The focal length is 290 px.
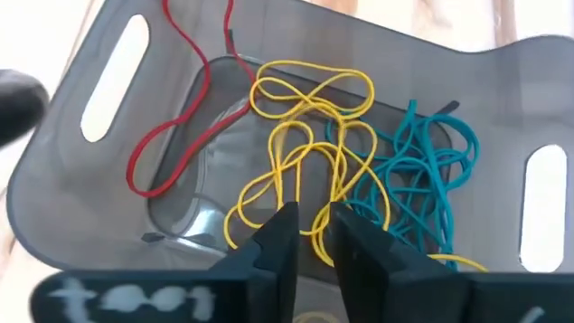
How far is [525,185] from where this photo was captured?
0.193m

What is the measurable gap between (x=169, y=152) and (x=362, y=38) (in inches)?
6.06

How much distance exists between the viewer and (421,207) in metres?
0.176

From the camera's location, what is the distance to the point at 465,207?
7.25 inches

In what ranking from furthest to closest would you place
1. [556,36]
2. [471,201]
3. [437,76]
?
[556,36] > [437,76] > [471,201]

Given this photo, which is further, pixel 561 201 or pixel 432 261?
pixel 561 201

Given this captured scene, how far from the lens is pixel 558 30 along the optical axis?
233mm

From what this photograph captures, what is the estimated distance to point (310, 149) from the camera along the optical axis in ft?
0.590

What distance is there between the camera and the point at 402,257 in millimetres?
65

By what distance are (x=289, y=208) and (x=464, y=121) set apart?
166mm

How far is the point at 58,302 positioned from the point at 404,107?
0.203m

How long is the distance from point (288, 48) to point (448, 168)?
13.3 cm

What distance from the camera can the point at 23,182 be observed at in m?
0.161

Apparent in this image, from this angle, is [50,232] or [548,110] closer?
[50,232]

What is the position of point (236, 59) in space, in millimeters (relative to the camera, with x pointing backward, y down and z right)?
(-194, -67, -33)

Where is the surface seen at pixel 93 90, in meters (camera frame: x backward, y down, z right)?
(-0.180, -0.043, -0.119)

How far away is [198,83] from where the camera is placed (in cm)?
18.6

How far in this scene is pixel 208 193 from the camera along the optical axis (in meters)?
0.168

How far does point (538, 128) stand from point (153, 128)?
262mm

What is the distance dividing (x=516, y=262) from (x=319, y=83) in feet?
0.550

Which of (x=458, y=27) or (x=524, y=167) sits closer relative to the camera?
(x=524, y=167)

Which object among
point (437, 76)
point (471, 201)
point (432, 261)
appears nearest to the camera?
point (432, 261)

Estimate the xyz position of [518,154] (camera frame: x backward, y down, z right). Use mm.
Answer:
(-199, -5, 160)
